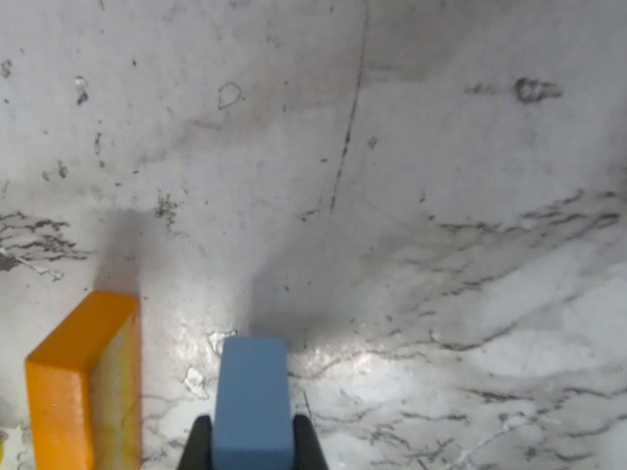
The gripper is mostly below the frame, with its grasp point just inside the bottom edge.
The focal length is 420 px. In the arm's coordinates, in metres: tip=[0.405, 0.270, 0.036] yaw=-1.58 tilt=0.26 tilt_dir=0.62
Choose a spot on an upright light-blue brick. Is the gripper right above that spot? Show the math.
Upright light-blue brick: at (253, 387)
Going straight down, the gripper lands at: (253, 442)
Gap right in the picture ~ 0.001 m
Gap up in the picture ~ 0.018 m
Picture right, in the arm's axes = (cos(yaw), sin(yaw)) = (cos(-1.58), sin(-1.58)) = (-0.009, -1.000)
Picture up, in the arm's axes = (-sin(yaw), cos(yaw)) = (1.000, -0.009)
Move = gap right * picture right + gap up * picture up = 0.001 * (-0.009, -1.000) + 0.018 * (1.000, -0.009) = (0.018, -0.001) m
Goal = tip + move = (0.405, 0.270) + (0.018, -0.001) = (0.423, 0.269) m
Distance to move = sqrt(0.018**2 + (-0.001)**2) = 0.018 m
Lined up (within 0.02 m)? 0.018 < 0.02, so yes
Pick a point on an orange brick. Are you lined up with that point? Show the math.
Orange brick: at (85, 426)
Going straight down, the gripper lands at: (253, 442)
Gap right in the picture ~ -0.036 m
Gap up in the picture ~ 0.006 m
Picture right, in the arm's axes = (cos(yaw), sin(yaw)) = (cos(-1.58), sin(-1.58)) = (-0.009, -1.000)
Picture up, in the arm's axes = (-sin(yaw), cos(yaw)) = (1.000, -0.009)
Move = gap right * picture right + gap up * picture up = -0.036 * (-0.009, -1.000) + 0.006 * (1.000, -0.009) = (0.006, 0.036) m
Goal = tip + move = (0.405, 0.270) + (0.006, 0.036) = (0.411, 0.306) m
Distance to move = sqrt(0.006**2 + 0.036**2) = 0.036 m
Lined up (within 0.02 m)? 0.036 >= 0.02, so no
